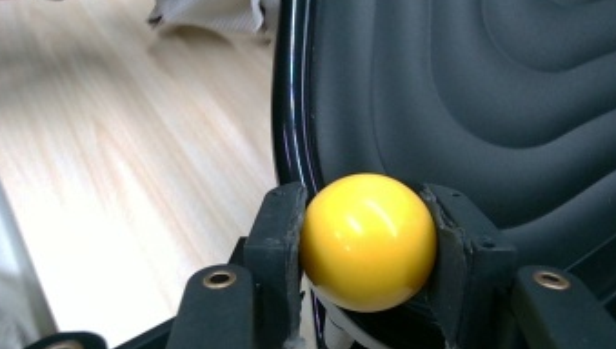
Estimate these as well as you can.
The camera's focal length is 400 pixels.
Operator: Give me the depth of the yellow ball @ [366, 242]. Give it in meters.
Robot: ~0.085 metres
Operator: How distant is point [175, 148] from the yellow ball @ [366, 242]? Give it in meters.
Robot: ~0.220 metres
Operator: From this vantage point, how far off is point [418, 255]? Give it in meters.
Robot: ~0.087 metres
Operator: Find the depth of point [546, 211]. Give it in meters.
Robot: ~0.153 metres
